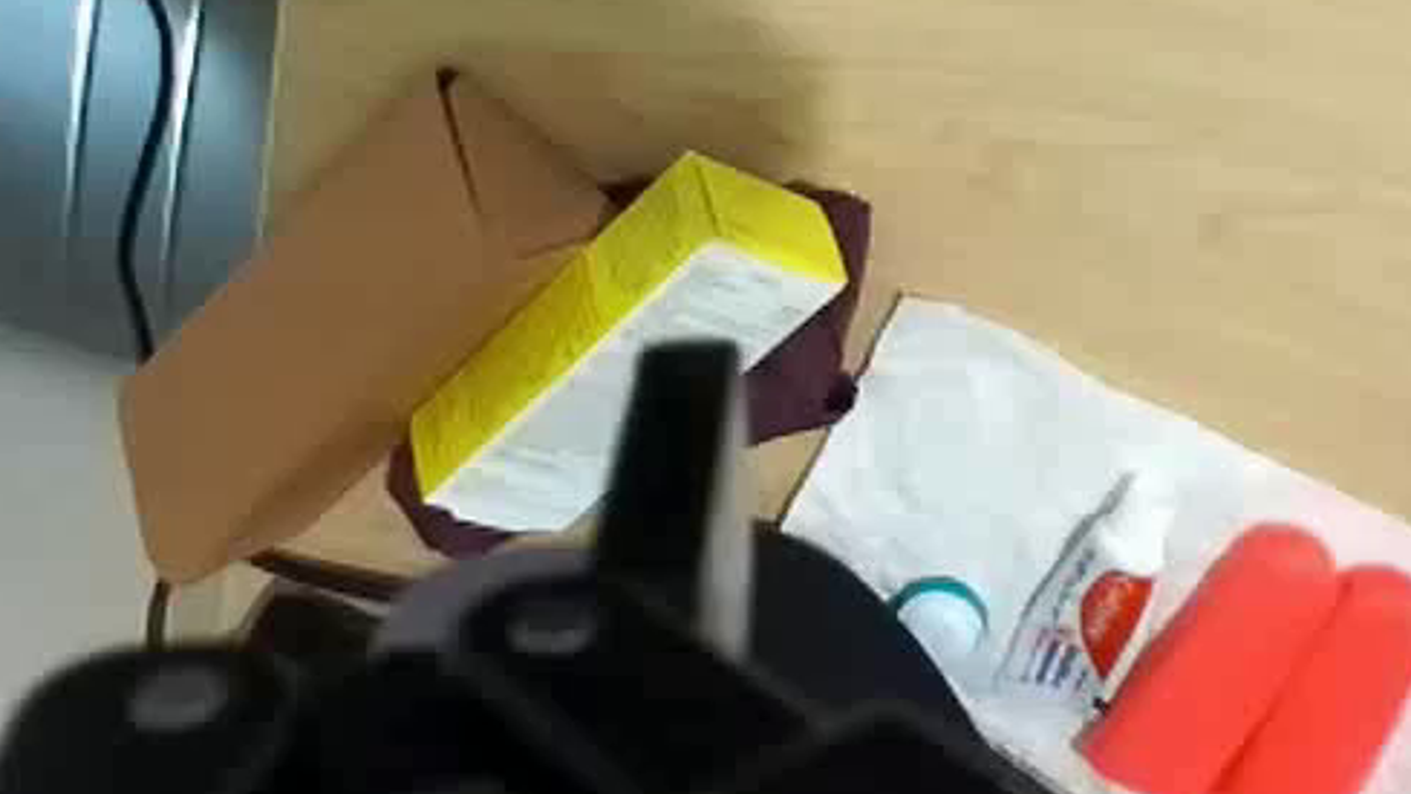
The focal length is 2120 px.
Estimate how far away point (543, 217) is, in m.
0.588
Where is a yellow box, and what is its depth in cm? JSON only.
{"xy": [708, 261], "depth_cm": 56.4}
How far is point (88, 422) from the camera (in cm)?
150.2
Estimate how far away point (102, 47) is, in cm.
121.1
